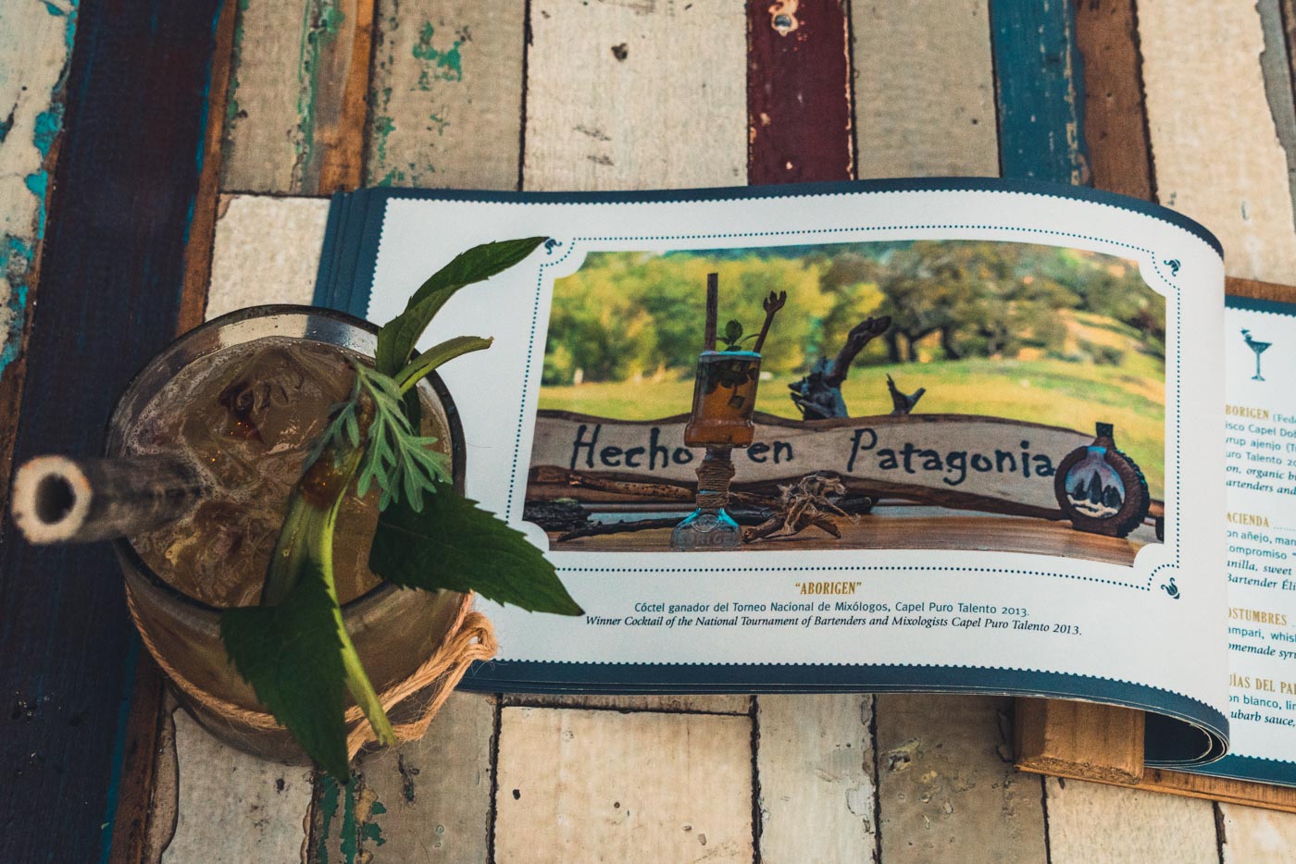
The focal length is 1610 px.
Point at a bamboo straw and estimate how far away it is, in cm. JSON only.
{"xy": [101, 497], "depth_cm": 28.3}
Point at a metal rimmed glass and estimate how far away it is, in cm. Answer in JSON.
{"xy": [194, 621], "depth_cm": 31.3}
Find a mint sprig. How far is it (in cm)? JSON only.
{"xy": [404, 536], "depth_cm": 31.5}
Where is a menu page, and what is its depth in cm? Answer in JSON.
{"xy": [842, 438], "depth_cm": 42.2}
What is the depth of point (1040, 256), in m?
0.429
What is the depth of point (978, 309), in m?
0.429
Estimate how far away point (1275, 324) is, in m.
0.451
